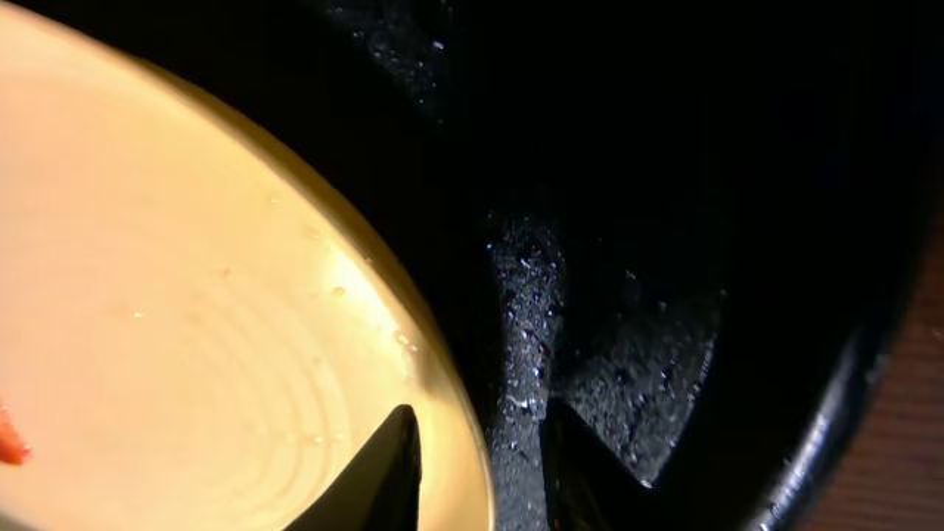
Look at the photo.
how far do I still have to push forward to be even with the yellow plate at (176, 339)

Around 1.7 cm forward.

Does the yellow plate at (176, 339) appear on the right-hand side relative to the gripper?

No.

